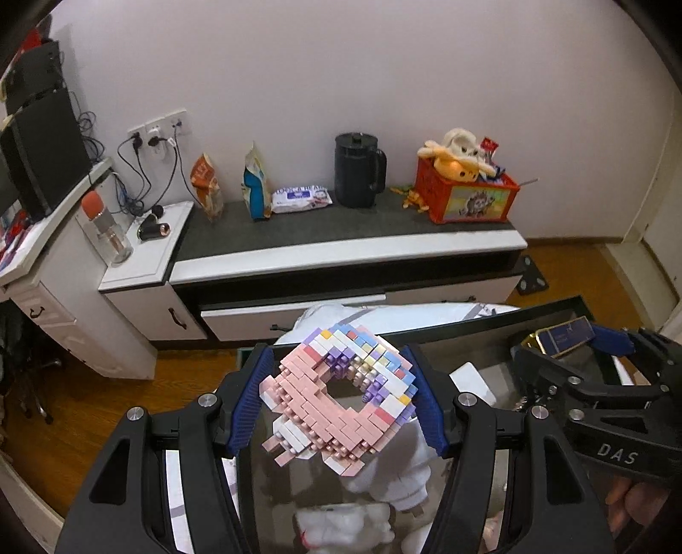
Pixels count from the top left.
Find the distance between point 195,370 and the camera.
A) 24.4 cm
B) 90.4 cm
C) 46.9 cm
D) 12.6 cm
B
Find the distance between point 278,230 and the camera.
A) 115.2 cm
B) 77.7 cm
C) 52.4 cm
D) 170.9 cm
B
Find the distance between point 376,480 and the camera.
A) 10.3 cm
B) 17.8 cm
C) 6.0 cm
A
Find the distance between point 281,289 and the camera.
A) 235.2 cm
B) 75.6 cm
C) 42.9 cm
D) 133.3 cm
B
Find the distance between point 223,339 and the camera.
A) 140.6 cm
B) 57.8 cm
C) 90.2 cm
C
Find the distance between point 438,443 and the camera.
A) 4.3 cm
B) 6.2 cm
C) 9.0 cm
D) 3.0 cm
B
